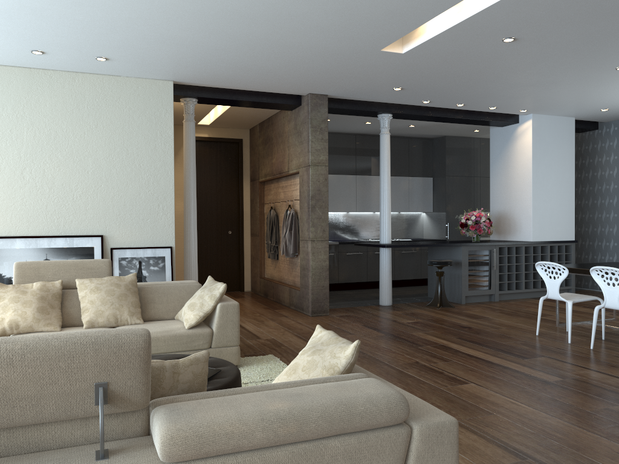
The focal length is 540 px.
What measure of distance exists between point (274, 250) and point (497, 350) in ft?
14.2

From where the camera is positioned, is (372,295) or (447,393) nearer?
(447,393)

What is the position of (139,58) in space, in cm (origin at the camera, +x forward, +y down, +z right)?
(561, -182, -177)

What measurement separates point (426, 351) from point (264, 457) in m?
3.88

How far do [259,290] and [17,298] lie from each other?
530 cm

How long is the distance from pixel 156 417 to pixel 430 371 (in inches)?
132

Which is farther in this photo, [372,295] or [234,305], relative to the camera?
[372,295]

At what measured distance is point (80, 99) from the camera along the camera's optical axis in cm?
611

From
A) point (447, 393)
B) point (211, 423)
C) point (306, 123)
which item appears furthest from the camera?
point (306, 123)

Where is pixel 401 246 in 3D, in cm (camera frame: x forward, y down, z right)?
(774, 20, 133)

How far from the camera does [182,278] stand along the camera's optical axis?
9.44 meters

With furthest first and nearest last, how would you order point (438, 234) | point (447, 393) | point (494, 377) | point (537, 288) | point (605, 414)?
1. point (438, 234)
2. point (537, 288)
3. point (494, 377)
4. point (447, 393)
5. point (605, 414)

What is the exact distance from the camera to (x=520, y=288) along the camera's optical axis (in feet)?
28.6

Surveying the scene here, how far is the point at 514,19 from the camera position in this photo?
461 cm

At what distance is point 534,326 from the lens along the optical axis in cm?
643

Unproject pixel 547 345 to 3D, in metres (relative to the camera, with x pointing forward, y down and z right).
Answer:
(5.42, 1.15, 2.41)

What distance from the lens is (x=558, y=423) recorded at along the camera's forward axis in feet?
11.0

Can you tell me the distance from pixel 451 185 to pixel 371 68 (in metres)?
5.29

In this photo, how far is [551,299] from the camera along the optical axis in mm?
8586

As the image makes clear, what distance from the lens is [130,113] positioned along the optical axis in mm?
6316

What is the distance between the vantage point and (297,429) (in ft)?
5.28

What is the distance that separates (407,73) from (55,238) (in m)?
4.43

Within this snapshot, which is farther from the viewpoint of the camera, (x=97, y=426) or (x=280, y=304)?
(x=280, y=304)
